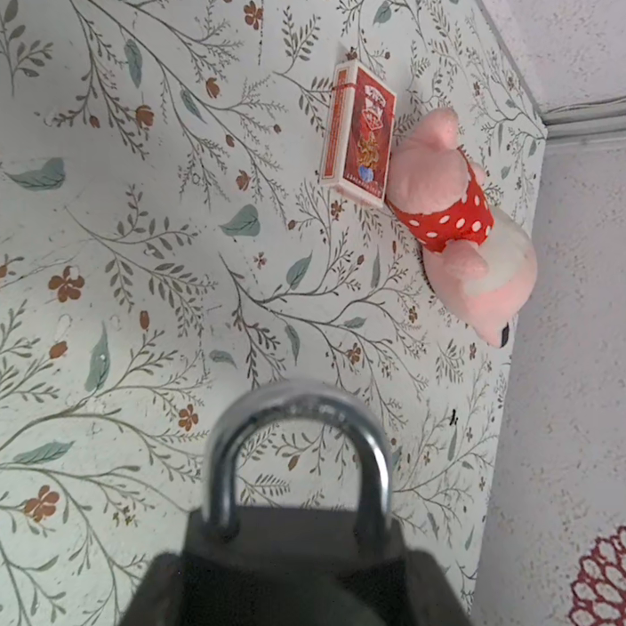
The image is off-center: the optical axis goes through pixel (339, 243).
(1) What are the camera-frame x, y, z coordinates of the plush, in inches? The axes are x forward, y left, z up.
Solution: 18.2, -4.8, 0.7
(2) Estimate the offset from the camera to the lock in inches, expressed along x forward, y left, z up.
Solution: 3.2, 0.0, -0.8
